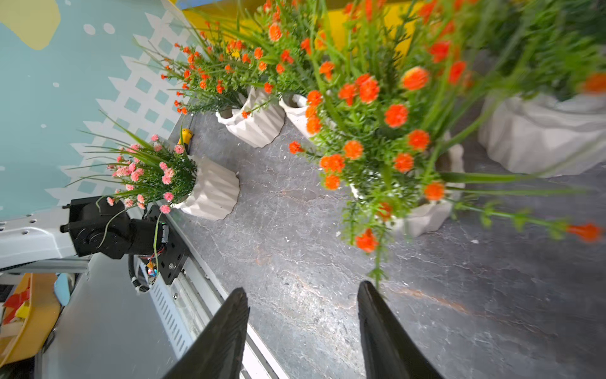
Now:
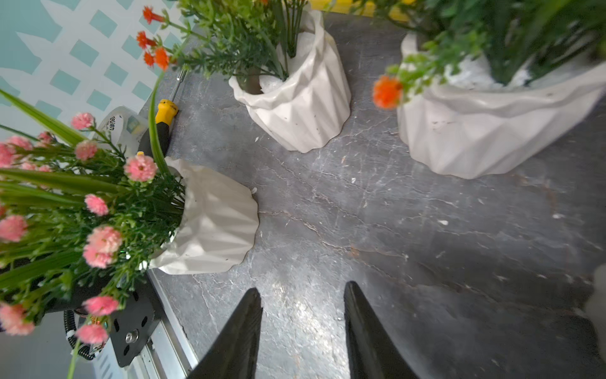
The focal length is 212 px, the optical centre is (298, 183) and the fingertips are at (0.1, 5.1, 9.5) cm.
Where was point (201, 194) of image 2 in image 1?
[204, 169]
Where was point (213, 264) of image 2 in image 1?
[214, 209]
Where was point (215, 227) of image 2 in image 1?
[213, 186]
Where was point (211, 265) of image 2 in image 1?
[213, 209]
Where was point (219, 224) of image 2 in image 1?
[215, 185]
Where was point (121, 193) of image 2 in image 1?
[170, 163]
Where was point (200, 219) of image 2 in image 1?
[204, 181]
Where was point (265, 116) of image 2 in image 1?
[234, 128]
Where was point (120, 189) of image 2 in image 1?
[170, 163]
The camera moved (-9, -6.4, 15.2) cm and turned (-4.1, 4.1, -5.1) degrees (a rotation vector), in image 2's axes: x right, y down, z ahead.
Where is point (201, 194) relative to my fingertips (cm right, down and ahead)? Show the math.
Match in image 1: (204, 169)
Lens distortion: small
With the camera's turn undone = (204, 169) rotated by (4.1, -4.1, 5.1) degrees = (187, 144)
Parallax in y = 144 - 194 = -50 px
Pixels from centre = 144 - 183 = -39 px
Depth = (focal length * move down - pixels from centre * move ahead) / parallax = (212 * (-6.4) - (-39) * 15.2) / (-50) = (-1356.8 - (-592.8)) / (-50) = -764 / (-50) = 15.3 cm
Right of the camera = (x - centre x) * depth / focal length = (201 - 298) * 15.3 / 212 = -7.0 cm
Down from the camera = (y - centre y) * depth / focal length = (194 - 183) * 15.3 / 212 = 0.8 cm
Offset = (right, down, depth) - fingertips = (-7.0, 0.8, 15.3) - (0.1, 5.1, 9.5) = (-7.1, -4.3, 5.8) cm
Between the fingers? no
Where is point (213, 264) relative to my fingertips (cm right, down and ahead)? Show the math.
Match in image 1: (214, 209)
Lens distortion: small
With the camera's turn undone = (214, 209) rotated by (4.1, -4.1, 5.1) degrees = (195, 186)
Parallax in y = 186 - 264 = -78 px
Pixels from centre = 186 - 183 = 3 px
Depth = (focal length * move down - pixels from centre * move ahead) / parallax = (212 * (-6.4) - 3 * 15.2) / (-78) = (-1356.8 - 45.6) / (-78) = -1402.4 / (-78) = 18.0 cm
Right of the camera: about -7.2 cm
Down from the camera: about 6.4 cm
Offset = (right, down, depth) - fingertips = (-7.2, 6.4, 18.0) - (0.1, 5.1, 9.5) = (-7.3, 1.3, 8.5) cm
Between the fingers? no
